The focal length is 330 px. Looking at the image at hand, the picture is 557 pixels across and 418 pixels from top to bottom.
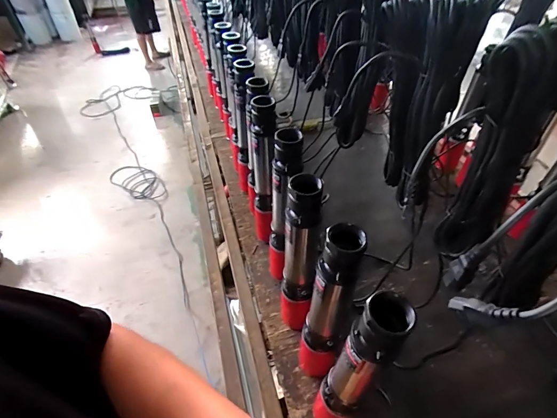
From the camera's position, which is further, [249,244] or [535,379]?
[249,244]

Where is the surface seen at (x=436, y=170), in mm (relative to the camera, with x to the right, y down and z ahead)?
(570, -140, 1198)

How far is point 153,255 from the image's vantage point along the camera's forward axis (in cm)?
194.1

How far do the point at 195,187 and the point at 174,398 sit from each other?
3.235 ft

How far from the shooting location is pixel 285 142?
0.63m

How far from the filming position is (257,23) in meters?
1.38

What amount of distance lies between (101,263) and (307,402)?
177.8cm

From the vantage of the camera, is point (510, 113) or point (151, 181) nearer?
point (510, 113)

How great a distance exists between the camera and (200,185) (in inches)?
49.50

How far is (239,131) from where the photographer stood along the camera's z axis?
1051mm

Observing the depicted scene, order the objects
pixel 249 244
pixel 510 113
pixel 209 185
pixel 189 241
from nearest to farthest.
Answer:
pixel 510 113 → pixel 249 244 → pixel 209 185 → pixel 189 241

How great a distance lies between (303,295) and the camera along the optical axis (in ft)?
2.37

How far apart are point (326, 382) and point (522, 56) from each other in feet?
1.79

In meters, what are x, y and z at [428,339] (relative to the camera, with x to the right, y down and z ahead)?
(0.363, 0.316, 0.804)

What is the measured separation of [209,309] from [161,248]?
49.8cm

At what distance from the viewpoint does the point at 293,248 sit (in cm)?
61.7

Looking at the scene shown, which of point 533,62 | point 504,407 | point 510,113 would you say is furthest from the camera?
point 504,407

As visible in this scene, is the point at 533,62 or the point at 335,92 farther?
the point at 335,92

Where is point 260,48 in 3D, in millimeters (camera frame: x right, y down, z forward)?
(-114, -997, 2061)

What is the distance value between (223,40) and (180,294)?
129.0 cm

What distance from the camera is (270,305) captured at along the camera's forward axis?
2.836 feet

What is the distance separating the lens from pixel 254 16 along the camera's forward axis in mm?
1302

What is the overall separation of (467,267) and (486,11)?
324 mm
